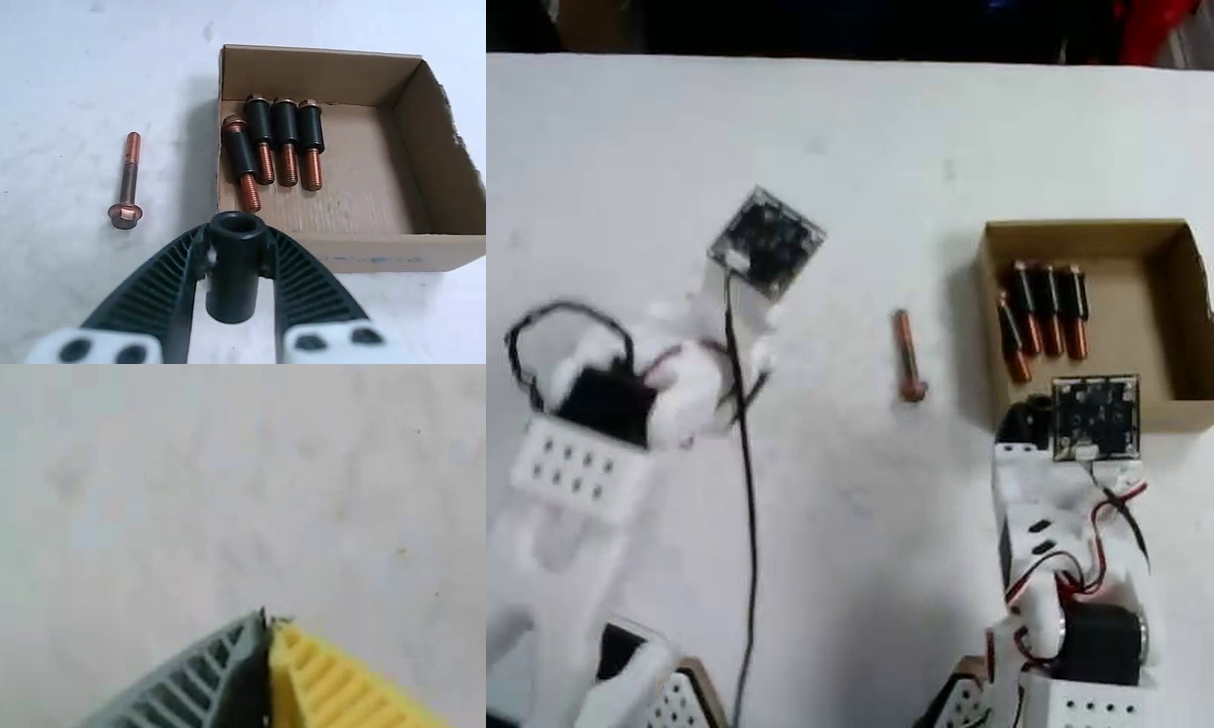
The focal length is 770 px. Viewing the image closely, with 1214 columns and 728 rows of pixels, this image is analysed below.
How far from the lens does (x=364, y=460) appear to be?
24.4cm

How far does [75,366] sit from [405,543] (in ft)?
0.440

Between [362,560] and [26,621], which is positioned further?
[26,621]

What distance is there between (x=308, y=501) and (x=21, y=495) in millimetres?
102

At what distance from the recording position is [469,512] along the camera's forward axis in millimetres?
232

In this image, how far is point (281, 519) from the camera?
0.249 meters

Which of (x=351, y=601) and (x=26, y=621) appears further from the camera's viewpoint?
(x=26, y=621)

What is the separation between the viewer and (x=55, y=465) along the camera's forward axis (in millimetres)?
274

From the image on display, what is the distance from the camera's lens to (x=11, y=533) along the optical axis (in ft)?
0.901

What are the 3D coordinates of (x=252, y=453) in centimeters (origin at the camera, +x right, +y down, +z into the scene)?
(0.3, -3.1, 25.5)

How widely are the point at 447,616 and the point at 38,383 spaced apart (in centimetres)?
16.5

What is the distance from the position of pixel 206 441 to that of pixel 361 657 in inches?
3.46

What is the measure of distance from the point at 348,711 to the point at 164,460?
173 millimetres

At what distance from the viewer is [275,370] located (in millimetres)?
257

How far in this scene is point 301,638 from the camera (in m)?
0.119

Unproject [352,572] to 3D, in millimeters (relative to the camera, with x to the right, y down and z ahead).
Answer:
(34, 8, 240)

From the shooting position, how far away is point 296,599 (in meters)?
0.244

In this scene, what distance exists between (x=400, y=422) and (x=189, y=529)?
7.8 centimetres

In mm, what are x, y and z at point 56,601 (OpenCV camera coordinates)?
(-61, 18, 266)

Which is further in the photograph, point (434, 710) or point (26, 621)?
point (26, 621)

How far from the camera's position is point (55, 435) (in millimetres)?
276
